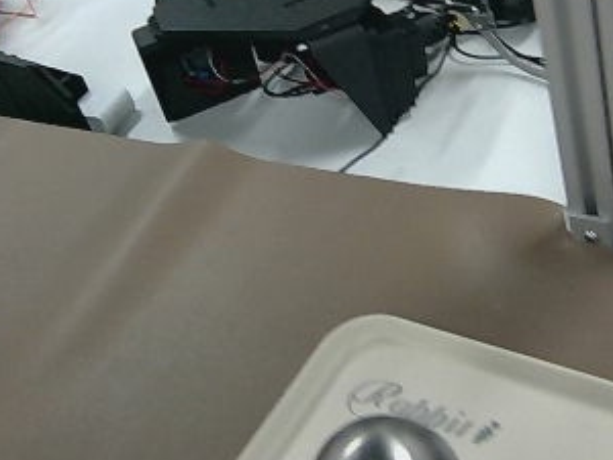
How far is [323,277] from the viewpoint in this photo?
2.074ft

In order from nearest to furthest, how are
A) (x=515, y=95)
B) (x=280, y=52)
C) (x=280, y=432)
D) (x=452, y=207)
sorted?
(x=280, y=432), (x=452, y=207), (x=515, y=95), (x=280, y=52)

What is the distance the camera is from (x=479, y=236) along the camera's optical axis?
0.614 metres

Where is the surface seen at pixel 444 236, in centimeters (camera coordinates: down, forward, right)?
(0.4, 62.5, 9.1)

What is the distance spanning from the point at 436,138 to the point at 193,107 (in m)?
0.285

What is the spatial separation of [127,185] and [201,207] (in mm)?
85

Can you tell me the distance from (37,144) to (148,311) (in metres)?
0.284

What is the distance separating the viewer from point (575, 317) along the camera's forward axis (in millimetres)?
546

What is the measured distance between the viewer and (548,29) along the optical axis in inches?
18.93

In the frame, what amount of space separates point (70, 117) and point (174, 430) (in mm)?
423

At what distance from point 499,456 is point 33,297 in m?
0.372

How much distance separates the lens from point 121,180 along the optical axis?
784 mm

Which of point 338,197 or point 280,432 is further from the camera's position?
point 338,197

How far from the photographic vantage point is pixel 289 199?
0.702 metres

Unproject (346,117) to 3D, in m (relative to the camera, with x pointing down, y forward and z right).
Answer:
(-0.112, 0.939, 0.040)

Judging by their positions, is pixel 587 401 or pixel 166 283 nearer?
pixel 587 401

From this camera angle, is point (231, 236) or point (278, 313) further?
point (231, 236)

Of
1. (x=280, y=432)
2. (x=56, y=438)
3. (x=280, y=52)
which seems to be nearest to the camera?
(x=280, y=432)

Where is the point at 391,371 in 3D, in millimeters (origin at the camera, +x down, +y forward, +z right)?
(81, 556, 49)

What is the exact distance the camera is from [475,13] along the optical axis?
896 mm

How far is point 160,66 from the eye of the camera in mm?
957

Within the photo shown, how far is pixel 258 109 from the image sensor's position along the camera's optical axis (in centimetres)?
99.5

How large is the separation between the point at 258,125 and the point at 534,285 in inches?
18.32
